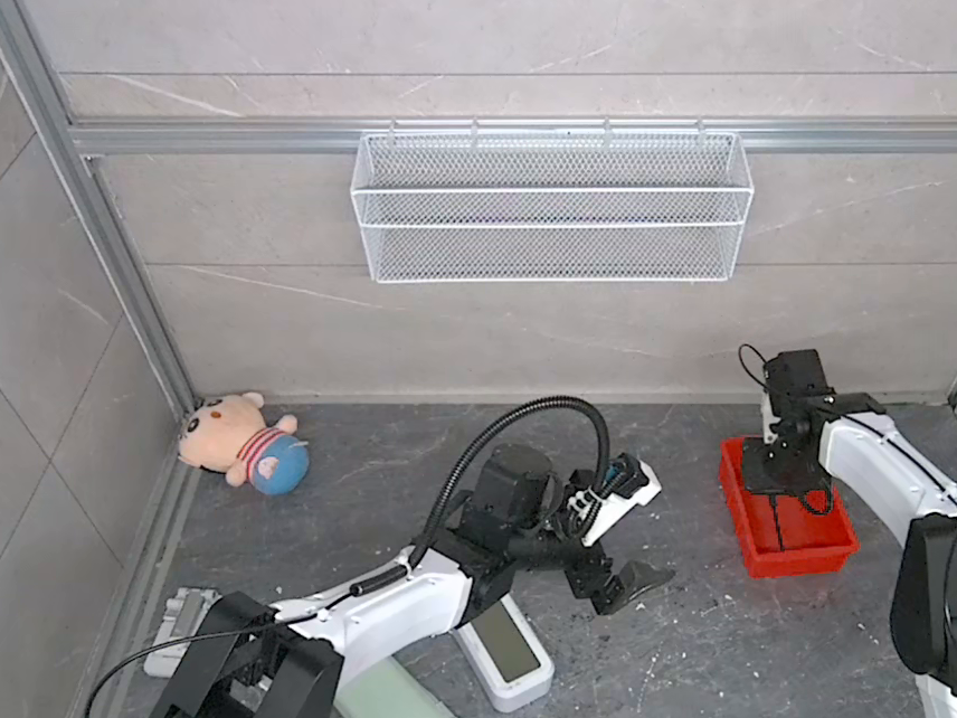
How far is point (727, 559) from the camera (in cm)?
105.5
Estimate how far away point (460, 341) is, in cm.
118.1
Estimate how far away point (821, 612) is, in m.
1.012
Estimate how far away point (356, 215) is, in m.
0.885
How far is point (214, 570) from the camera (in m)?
1.044
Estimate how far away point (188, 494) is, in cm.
114.5
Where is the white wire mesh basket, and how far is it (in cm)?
(424, 218), 90.2 cm
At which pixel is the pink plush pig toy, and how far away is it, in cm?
(234, 436), 109.0 cm
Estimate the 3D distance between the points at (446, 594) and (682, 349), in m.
0.696
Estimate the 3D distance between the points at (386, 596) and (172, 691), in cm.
15.1
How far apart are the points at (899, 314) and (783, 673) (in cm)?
55.4
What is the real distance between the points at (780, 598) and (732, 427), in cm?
29.0
